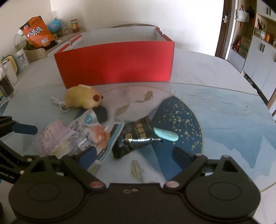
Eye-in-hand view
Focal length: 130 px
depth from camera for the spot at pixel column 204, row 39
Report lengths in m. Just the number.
0.930
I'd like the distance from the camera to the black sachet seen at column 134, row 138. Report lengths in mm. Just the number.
174
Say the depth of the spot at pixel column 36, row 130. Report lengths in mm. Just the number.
194
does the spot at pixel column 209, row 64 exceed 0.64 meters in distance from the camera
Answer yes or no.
No
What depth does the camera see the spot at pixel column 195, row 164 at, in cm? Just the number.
7.3
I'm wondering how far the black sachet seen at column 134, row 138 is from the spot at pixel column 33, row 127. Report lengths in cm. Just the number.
19.1
